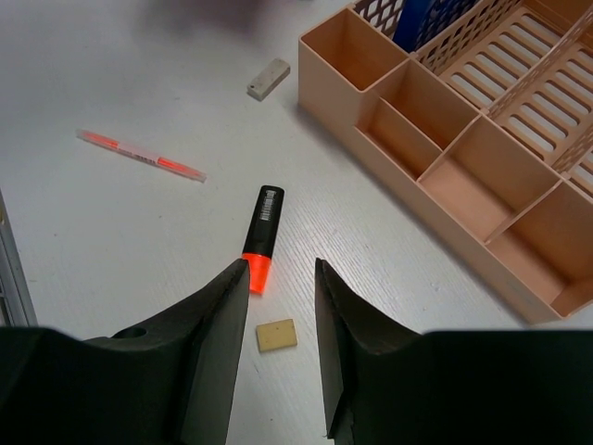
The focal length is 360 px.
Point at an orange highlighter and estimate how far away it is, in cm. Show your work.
Location: (260, 241)
Edges: (246, 236), (274, 242)
Size in pixels = √((274 - 246)² + (242 - 236)²) = 29 px
Physical size ≈ 2.7 cm
Depth = focal length × physical size / size in pixels = 360 × 2.7 / 29 = 33.5 cm
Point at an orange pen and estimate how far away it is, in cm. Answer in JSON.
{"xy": [141, 155], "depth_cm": 37.6}
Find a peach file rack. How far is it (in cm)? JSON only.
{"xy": [473, 124], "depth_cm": 30.1}
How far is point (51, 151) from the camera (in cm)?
38.4
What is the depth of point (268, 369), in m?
0.309
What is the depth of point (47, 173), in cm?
37.4
